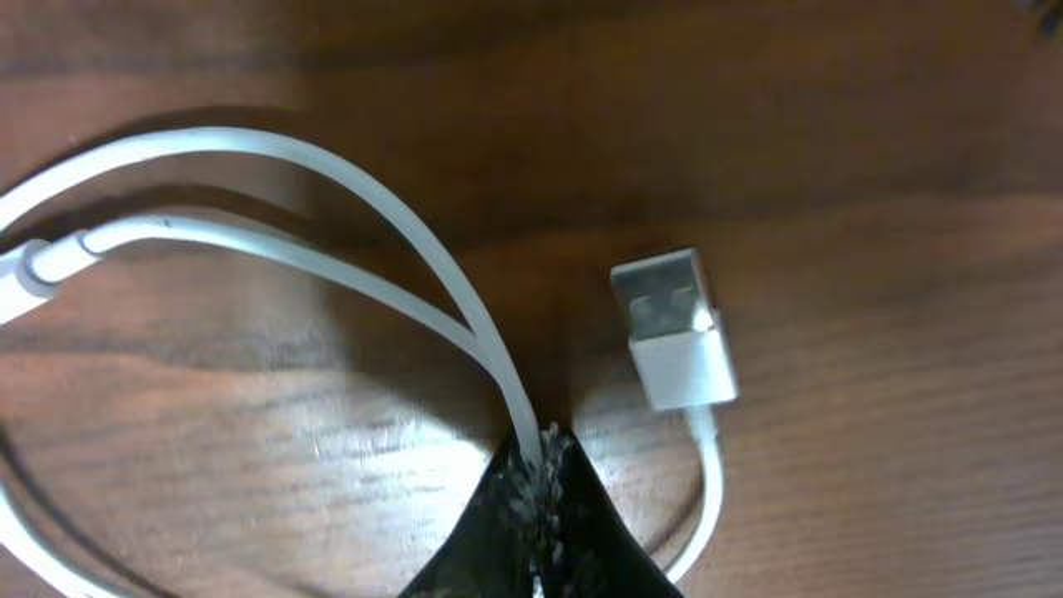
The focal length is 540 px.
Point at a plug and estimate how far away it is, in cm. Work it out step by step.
Location: (676, 343)
Opposite edges: (629, 345), (719, 321)
Size in the image = √((719 - 629)² + (345 - 321)²) = 93 px
Physical size ≈ 1.5 cm
Distance from the camera = focal length × physical size / size in the image = 540 × 1.5 / 93 = 8.7 cm
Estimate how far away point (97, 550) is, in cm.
10.4
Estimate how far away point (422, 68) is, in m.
0.07
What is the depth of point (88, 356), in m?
0.09
